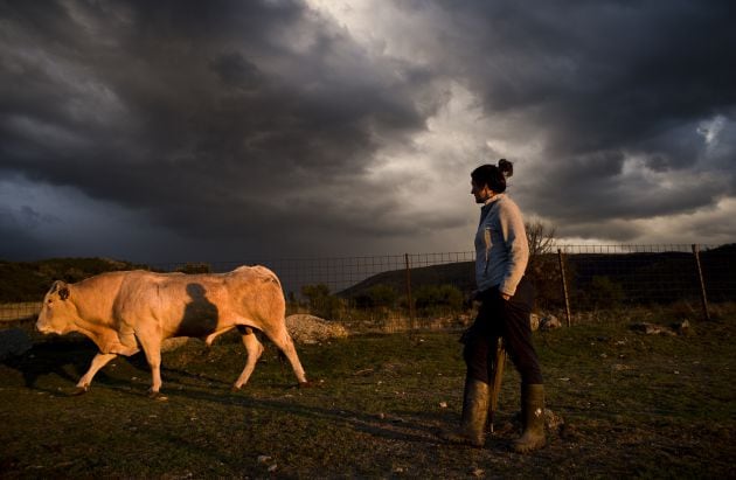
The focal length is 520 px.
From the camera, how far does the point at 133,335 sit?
837 cm

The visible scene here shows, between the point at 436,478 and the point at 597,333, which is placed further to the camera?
the point at 597,333

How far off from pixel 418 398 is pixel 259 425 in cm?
227

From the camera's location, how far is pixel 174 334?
334 inches

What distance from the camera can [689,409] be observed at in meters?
5.68

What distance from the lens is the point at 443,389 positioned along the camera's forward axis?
7.50m

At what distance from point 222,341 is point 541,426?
10.2 m

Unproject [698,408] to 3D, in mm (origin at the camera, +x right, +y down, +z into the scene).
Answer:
(3633, 1852, 5715)

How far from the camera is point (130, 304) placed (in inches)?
326

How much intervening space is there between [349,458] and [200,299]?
16.2ft

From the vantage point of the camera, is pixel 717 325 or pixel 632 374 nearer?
pixel 632 374

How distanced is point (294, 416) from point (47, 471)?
7.68ft

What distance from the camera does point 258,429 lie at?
16.5 feet

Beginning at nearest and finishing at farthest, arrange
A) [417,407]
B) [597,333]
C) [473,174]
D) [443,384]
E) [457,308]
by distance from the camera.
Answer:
[473,174] → [417,407] → [443,384] → [597,333] → [457,308]

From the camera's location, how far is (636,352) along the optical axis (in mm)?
11078

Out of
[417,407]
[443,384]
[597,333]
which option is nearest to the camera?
[417,407]

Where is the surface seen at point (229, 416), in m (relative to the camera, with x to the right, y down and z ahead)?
(-1.53, 1.95, 5.74)

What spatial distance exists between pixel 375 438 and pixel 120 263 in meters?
44.6

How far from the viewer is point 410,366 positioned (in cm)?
1005

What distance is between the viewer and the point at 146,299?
26.9ft

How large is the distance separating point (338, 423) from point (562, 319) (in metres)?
15.7

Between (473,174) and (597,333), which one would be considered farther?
(597,333)

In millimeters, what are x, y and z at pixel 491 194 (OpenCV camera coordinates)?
(1080, -399, 4551)
